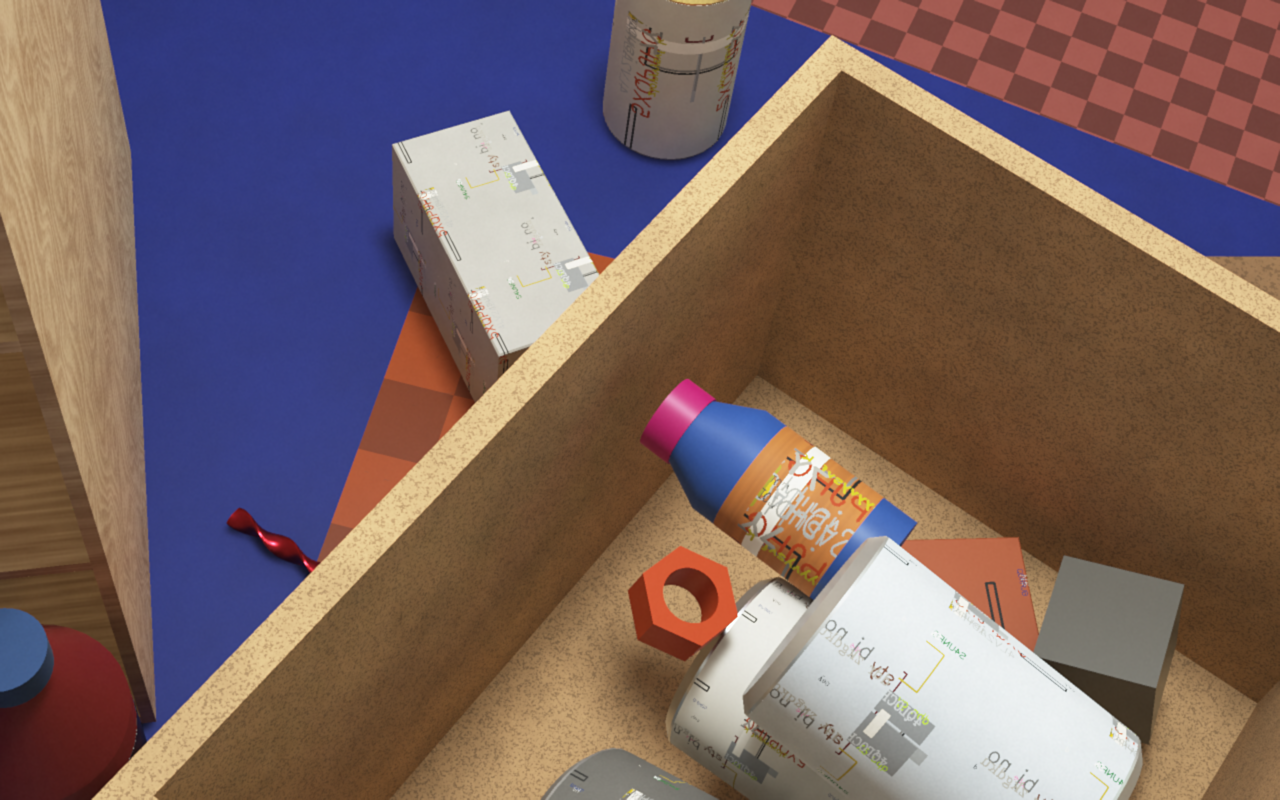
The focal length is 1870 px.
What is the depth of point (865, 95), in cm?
72.5
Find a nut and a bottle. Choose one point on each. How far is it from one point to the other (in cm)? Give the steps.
Nut: pixel (696, 581), depth ≈ 65.9 cm
Bottle: pixel (769, 487), depth ≈ 66.5 cm
Difference in the image plane ≈ 4.2 cm
Depth difference = 66.5 − 65.9 = 0.6 cm
Straight-line distance = √(difference in the image plane² + depth difference²) = √(4.2² + 0.6²) = 4.2 cm
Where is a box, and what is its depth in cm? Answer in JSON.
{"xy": [485, 242], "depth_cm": 84.6}
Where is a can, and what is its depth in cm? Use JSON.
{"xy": [930, 697], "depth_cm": 56.8}
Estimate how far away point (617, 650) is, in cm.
82.0
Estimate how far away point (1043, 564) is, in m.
0.865
